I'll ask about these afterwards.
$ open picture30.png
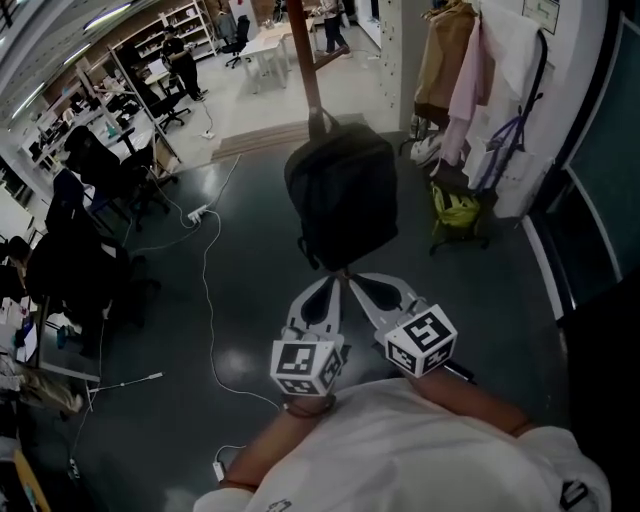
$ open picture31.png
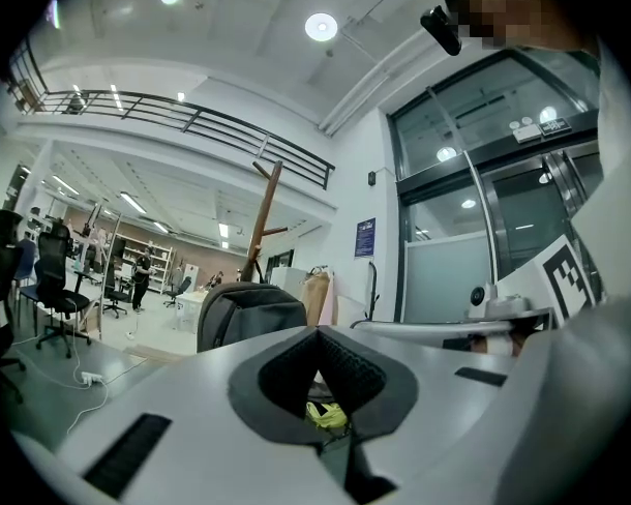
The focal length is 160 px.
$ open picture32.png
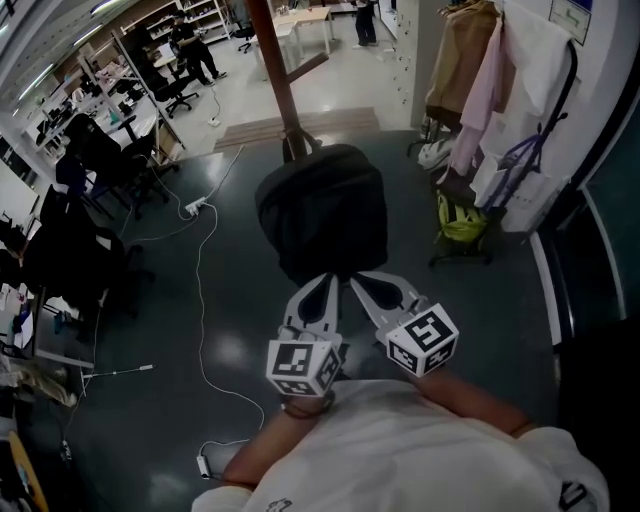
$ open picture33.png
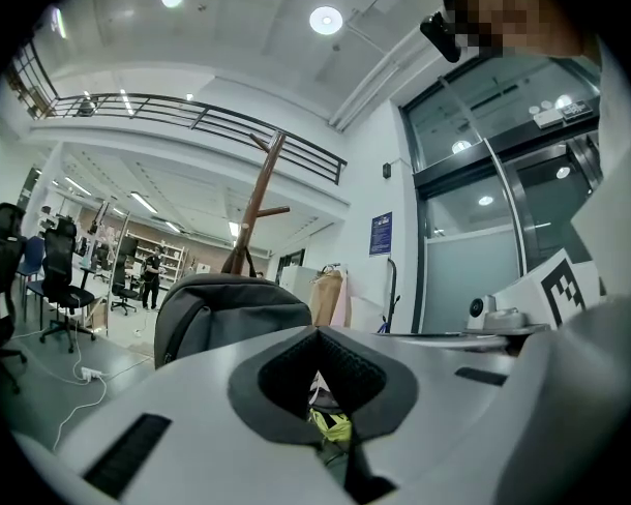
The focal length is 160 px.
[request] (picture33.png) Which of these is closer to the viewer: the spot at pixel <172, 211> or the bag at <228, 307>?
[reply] the bag at <228, 307>
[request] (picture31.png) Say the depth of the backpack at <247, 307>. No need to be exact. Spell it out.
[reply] thirty-five centimetres
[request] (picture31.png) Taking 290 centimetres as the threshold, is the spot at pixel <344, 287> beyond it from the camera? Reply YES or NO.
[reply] NO
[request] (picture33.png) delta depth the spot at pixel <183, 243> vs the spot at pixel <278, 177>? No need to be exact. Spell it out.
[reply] three hundred twenty-eight centimetres
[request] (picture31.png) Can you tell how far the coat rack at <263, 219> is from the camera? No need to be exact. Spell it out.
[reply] fifty-one centimetres
